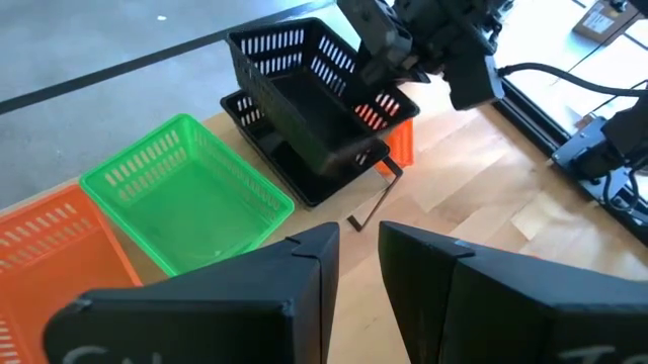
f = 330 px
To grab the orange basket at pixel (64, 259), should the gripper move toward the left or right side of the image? left
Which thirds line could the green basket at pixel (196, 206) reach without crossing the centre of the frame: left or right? left
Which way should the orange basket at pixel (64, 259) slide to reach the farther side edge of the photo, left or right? right
